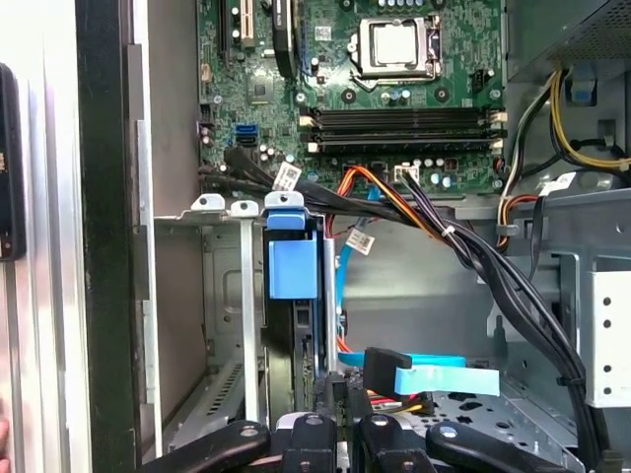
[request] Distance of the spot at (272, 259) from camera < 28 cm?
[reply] yes
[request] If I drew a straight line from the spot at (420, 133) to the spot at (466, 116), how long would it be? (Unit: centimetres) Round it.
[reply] 4 cm
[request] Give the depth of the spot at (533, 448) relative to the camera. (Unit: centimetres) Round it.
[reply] 21 cm
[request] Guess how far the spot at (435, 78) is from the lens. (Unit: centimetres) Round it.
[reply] 31 cm
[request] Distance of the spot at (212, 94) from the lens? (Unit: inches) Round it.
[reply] 12 in
